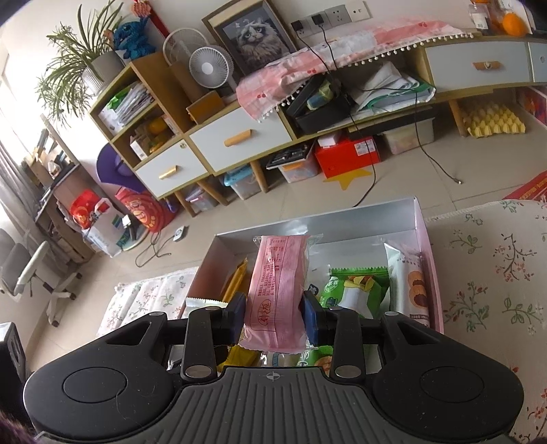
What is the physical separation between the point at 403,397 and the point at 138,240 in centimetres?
169.3

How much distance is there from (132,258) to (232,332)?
5.111 ft

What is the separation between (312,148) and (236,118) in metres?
0.300

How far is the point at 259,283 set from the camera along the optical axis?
13.5 centimetres

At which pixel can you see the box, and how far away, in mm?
(424, 233), 194 mm

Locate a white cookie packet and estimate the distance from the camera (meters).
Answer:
(411, 283), 0.176 meters

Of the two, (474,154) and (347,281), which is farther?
(474,154)

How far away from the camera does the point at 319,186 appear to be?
37.30 inches

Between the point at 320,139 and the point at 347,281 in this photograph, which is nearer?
the point at 347,281

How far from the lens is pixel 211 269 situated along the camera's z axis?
0.309 metres

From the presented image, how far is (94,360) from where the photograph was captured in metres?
0.050

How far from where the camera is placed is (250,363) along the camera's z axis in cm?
21.2

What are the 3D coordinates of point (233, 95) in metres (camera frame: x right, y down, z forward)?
(-0.157, -0.536, 0.862)

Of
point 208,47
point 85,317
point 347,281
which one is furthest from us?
point 85,317

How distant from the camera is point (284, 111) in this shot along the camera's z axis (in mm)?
792

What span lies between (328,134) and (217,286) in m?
0.746

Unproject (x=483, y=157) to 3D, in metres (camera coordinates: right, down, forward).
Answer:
(0.713, -0.266, 0.619)

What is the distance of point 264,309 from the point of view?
125mm

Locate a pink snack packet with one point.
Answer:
(279, 289)

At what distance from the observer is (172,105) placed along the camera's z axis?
86.5 centimetres
